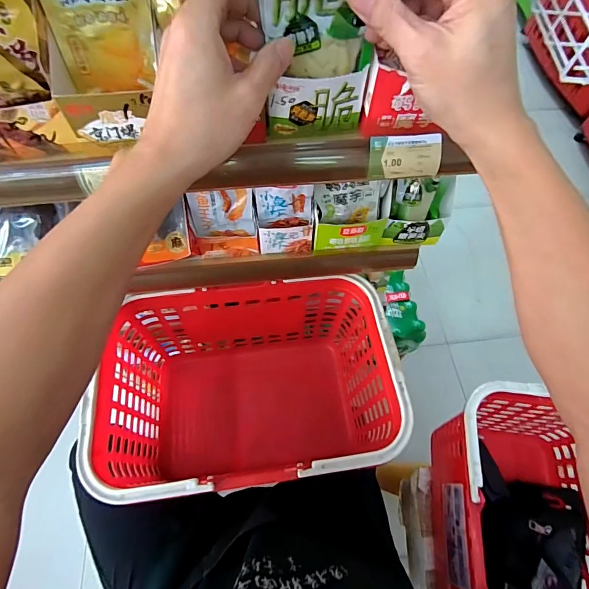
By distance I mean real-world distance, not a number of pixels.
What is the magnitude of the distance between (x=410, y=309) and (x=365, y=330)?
46.9 centimetres

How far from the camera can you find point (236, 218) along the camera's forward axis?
47.7 cm

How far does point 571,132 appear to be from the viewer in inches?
75.47

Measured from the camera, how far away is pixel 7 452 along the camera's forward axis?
205 mm

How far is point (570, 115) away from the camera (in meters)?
1.905

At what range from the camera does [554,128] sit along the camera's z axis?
1.978 m

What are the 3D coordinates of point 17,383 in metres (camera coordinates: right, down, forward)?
(-0.153, 0.049, 0.201)

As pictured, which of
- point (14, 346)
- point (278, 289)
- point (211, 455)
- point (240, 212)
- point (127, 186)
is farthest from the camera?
point (211, 455)

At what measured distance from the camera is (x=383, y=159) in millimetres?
355

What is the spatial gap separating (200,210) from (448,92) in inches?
12.44

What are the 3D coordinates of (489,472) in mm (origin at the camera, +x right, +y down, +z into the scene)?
(371, 337, 688)

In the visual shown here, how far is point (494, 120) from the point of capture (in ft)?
0.749

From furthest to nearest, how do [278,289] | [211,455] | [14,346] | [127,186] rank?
1. [211,455]
2. [278,289]
3. [127,186]
4. [14,346]

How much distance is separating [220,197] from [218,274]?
0.529 ft

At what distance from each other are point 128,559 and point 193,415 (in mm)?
244

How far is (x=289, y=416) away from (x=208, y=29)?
646mm

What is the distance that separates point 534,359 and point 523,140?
0.525 feet

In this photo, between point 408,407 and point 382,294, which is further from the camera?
point 382,294

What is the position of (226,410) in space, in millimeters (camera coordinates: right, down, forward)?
(-136, 231, 724)

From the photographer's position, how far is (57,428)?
0.239 m

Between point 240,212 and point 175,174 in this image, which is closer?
point 175,174

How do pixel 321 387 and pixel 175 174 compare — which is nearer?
pixel 175 174

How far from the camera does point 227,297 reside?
61.1cm
